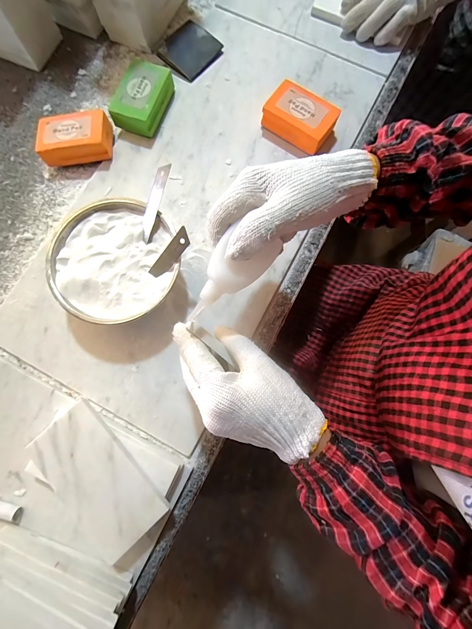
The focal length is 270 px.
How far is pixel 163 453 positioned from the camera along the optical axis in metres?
0.305

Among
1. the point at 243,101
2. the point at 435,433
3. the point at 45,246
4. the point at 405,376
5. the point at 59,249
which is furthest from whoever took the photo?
the point at 243,101

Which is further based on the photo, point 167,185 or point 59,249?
point 167,185

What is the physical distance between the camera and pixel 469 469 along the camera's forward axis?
164 mm

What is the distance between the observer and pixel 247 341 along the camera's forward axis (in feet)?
0.821

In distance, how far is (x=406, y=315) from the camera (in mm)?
315

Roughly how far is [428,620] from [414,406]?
0.468 ft

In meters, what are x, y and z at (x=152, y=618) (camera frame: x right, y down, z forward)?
(-0.297, 1.075, 0.947)

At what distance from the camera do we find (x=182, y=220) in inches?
14.42

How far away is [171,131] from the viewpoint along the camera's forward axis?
39.4cm

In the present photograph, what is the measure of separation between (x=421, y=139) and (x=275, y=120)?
224mm

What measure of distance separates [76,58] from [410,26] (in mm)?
528

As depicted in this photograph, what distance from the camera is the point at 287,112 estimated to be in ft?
1.191

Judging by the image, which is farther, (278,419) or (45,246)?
(45,246)

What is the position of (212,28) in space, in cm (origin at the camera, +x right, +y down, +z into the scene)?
(-3.9, -47.3, 44.3)

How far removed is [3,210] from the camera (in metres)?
0.382

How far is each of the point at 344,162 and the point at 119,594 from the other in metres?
0.438

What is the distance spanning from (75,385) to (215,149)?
37.1 cm

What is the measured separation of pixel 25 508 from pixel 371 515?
35.6 centimetres

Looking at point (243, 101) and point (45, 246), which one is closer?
point (45, 246)

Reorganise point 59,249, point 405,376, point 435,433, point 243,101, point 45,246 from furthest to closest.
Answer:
point 243,101
point 45,246
point 59,249
point 405,376
point 435,433

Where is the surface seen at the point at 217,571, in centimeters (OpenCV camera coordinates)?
(-6.8, 95.0, 99.1)

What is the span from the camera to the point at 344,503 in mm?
205
